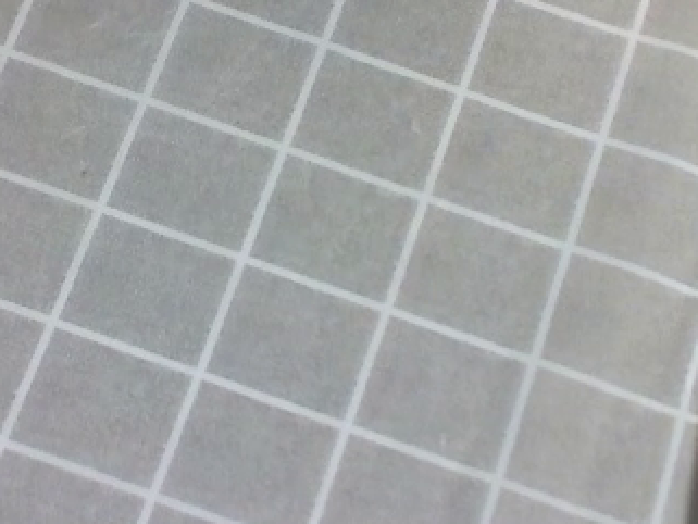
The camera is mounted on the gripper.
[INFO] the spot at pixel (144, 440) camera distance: 395 mm
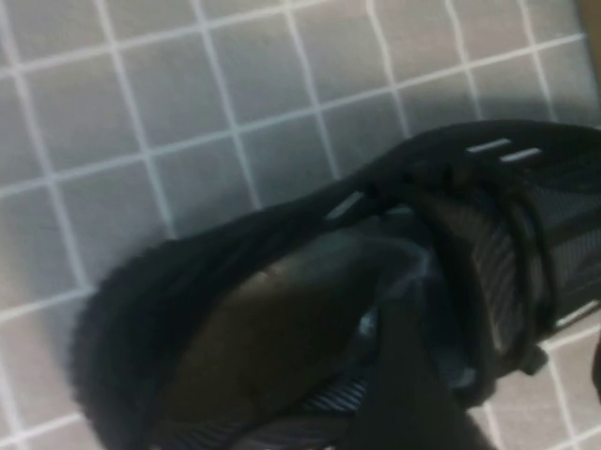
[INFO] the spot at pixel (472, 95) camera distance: 277 mm
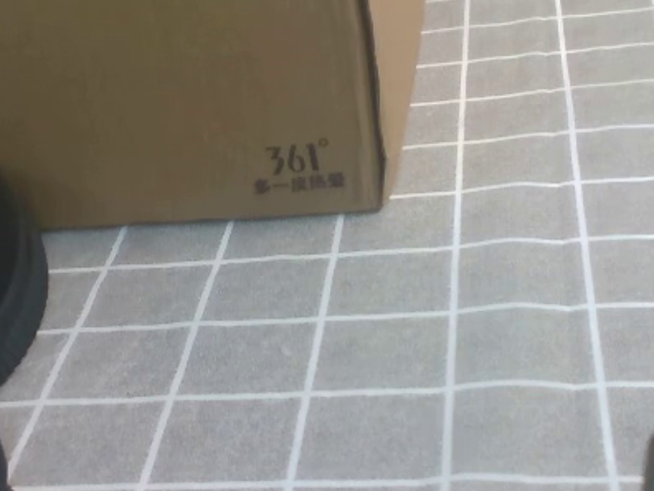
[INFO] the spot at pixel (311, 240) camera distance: 407 mm
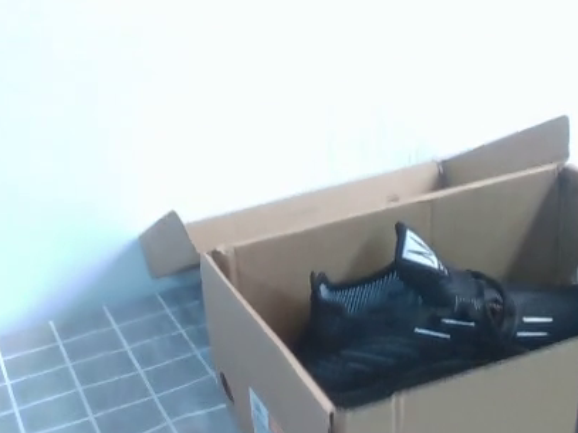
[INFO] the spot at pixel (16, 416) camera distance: 667 mm
